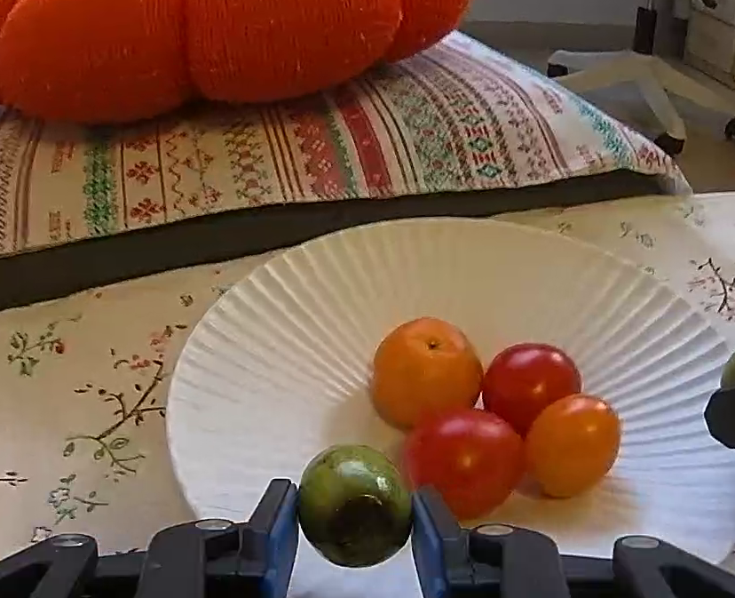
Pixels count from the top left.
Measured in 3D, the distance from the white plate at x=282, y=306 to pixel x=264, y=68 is 14.5 centimetres.
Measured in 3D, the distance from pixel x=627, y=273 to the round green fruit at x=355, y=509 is 19.4 centimetres.
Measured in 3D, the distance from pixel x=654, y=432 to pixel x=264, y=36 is 26.4 centimetres.
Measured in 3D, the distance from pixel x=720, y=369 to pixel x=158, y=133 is 31.9 centimetres.
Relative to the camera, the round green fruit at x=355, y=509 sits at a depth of 13.8 centimetres.
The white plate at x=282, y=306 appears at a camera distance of 26.9 centimetres.
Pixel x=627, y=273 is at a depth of 28.0 centimetres.
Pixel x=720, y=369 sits 22.9 centimetres from the camera.
